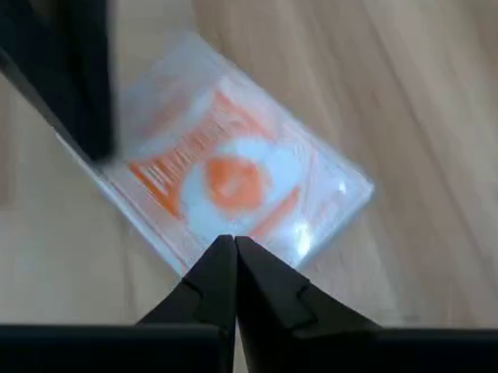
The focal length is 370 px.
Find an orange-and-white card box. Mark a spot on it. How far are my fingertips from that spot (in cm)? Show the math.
Where the fingertips would meet: pixel (236, 250), depth ≈ 10.9 cm
Orange-and-white card box: pixel (221, 169), depth ≈ 14.5 cm
Forward = object depth - fingertip depth = 14.5 - 10.9 = 3.6 cm
Right of the fingertips ≈ -0.3 cm
Down from the fingertips ≈ -2.5 cm
Distance = sqrt(forward^2 + right^2 + down^2) = sqrt(3.6^2 + (-0.3)^2 + (-2.5)^2) = 4.4 cm
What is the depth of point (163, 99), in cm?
16.0
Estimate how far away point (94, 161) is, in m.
0.121
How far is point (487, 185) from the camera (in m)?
0.139
